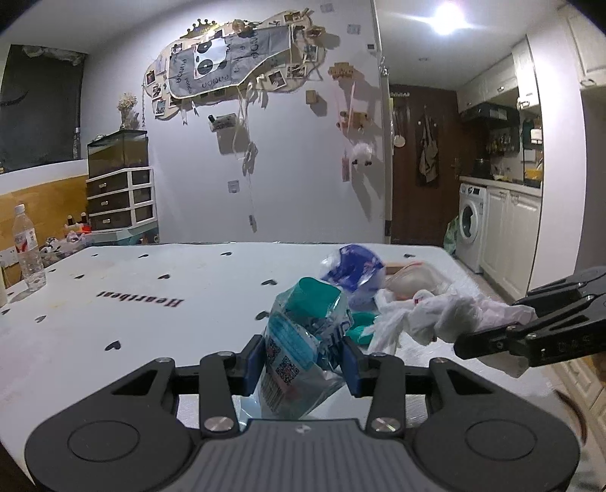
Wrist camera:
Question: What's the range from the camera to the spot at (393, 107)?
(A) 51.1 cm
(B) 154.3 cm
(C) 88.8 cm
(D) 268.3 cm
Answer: D

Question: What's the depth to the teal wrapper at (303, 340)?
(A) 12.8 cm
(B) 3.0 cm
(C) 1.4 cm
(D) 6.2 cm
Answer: A

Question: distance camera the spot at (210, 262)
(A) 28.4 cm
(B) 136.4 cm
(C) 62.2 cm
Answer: C

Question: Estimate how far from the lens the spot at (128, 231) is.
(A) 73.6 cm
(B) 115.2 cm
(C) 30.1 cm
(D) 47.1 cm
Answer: B

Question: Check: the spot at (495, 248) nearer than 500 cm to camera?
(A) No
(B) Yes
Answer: B

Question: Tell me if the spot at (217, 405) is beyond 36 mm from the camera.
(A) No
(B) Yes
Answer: B

